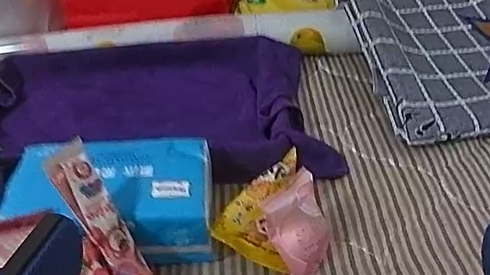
Moving leftward in the image from the pink packet near x=297, y=227, is the gripper heading away from or toward the blue tissue pack?
=> toward
Sweeping a vertical line from the image's left edge toward its right, would it reach the pink packet near x=297, y=227 before the blue tissue pack?
=> no
If pixel rows were numbered from the bottom of the photo upward, which of the pink packet near x=297, y=227 or the blue tissue pack would sit on a higher-numbered row?
=> the blue tissue pack
